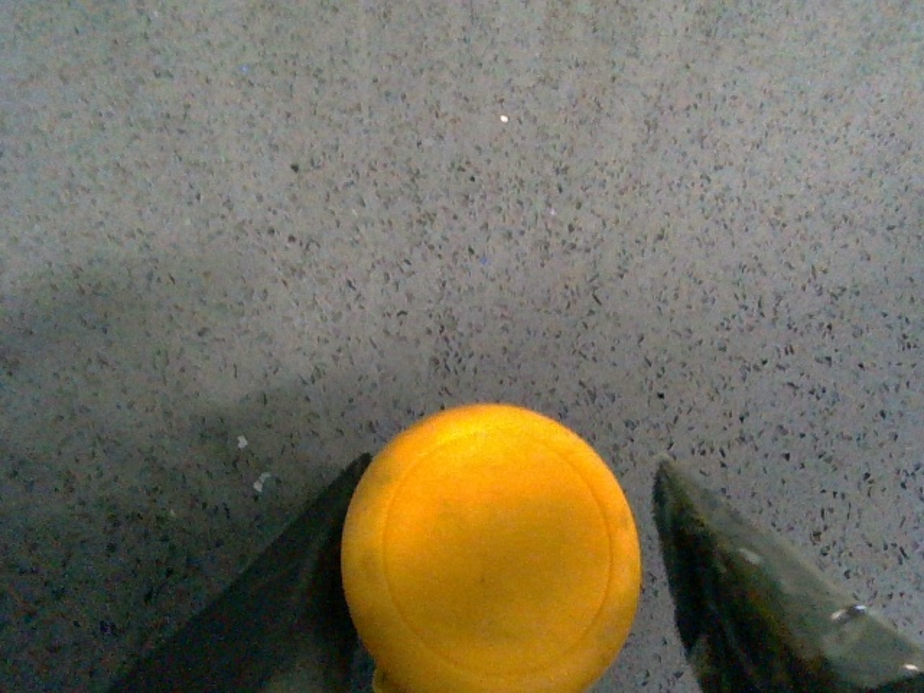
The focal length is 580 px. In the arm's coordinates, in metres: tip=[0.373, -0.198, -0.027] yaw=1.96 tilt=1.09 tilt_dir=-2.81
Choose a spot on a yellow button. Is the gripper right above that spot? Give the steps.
Yellow button: pixel (491, 549)
Where the gripper would land: (511, 476)
Gap right in the image ~ -0.008 m
Gap up in the image ~ -0.019 m
Image right, in the arm's axes = (cos(yaw), sin(yaw)) = (cos(1.96), sin(1.96)) = (-0.379, 0.925)
Image up, in the arm's axes = (-sin(yaw), cos(yaw)) = (-0.925, -0.379)
Move = gap right * image right + gap up * image up = -0.008 * (-0.379, 0.925) + (-0.019) * (-0.925, -0.379) = (0.021, 0.000) m
Goal = tip + move = (0.373, -0.198) + (0.021, 0.000) = (0.394, -0.198) m
Distance to move = sqrt(0.021**2 + 0.000**2) = 0.021 m
Lined up (within 0.02 m)? 0.021 >= 0.02, so no
